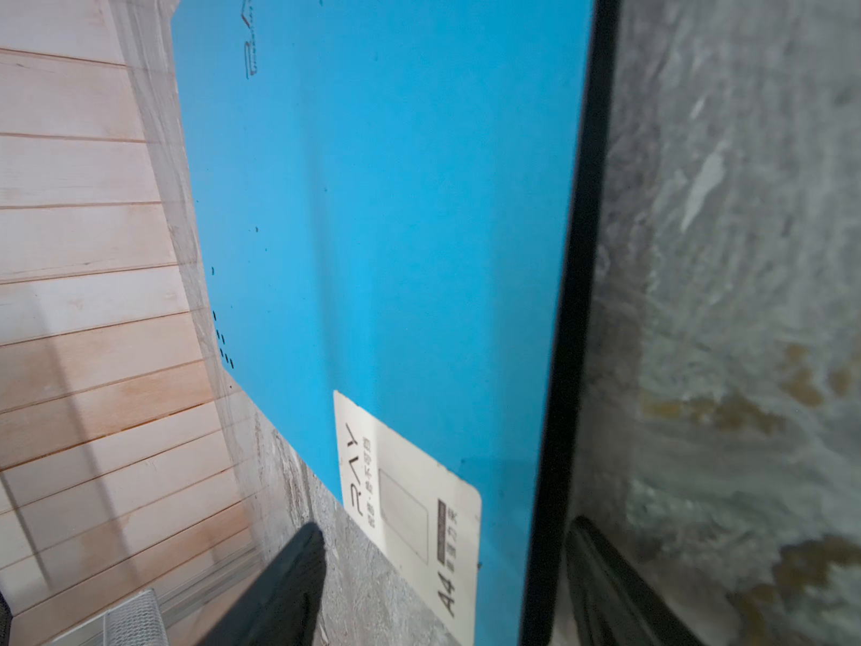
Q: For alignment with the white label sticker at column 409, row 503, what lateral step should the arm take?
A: left by 10 millimeters
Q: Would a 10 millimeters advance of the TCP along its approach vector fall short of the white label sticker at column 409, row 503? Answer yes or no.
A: yes
